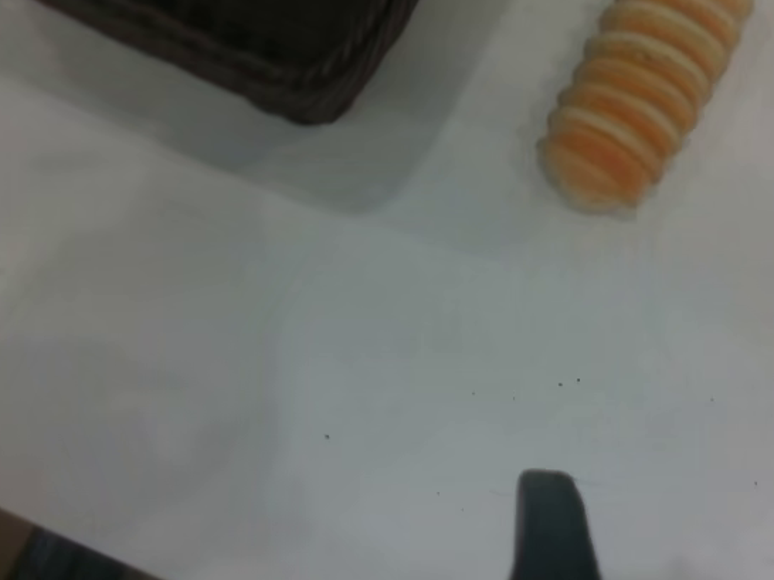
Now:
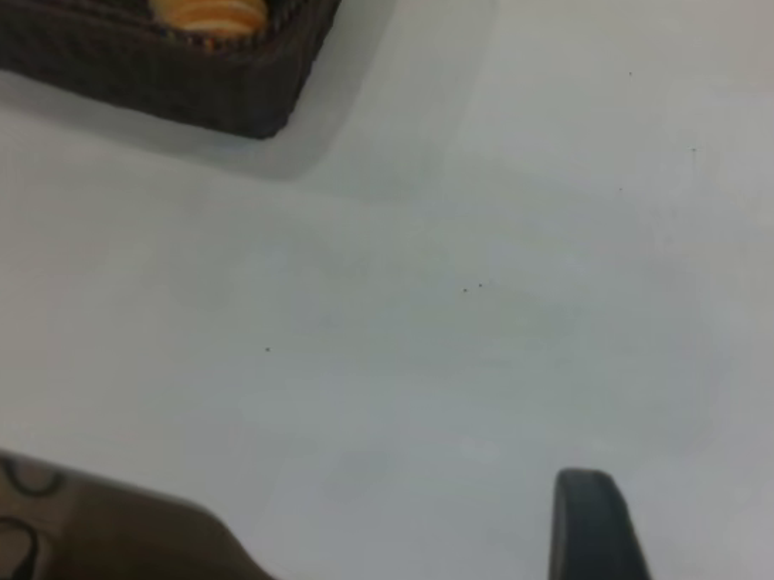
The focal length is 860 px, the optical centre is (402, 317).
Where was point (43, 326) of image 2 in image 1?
[92, 385]
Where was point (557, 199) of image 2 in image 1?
[688, 274]
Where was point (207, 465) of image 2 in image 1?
[256, 569]
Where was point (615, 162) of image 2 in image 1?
[767, 230]
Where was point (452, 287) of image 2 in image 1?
[549, 378]
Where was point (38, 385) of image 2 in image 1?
[84, 454]
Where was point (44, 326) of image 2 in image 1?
[93, 385]
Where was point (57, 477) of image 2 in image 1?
[99, 562]
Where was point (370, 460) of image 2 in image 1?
out of view
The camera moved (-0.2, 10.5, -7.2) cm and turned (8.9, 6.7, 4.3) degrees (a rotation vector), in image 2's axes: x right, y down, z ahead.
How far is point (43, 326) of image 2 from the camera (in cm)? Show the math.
Match in image 1: (92, 385)
Lens distortion: small
Without the rotation = (92, 385) rotated by (-8.9, -6.7, -4.3) degrees = (-26, 559)
Disparity in y = 559 - 326 = 233 px
Pixels from centre = 559 - 317 = 242 px
Depth = (focal length * move down - pixels from centre * move ahead) / disparity = (860 * 10.5 - 242 * (-7.2)) / 233 = (9030 - (-1742.4)) / 233 = 10772.4 / 233 = 46.2 cm
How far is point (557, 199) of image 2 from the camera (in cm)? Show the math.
Match in image 1: (688, 274)
Lens distortion: small
Without the rotation = (688, 274) rotated by (-8.9, -6.7, -4.3) degrees = (582, 390)
Disparity in y = 390 - 199 = 191 px
Pixels from centre = 390 - 317 = 73 px
Depth = (focal length * move down - pixels from centre * move ahead) / disparity = (860 * 10.5 - 73 * (-7.2)) / 191 = (9030 - (-525.6)) / 191 = 9555.6 / 191 = 50.0 cm
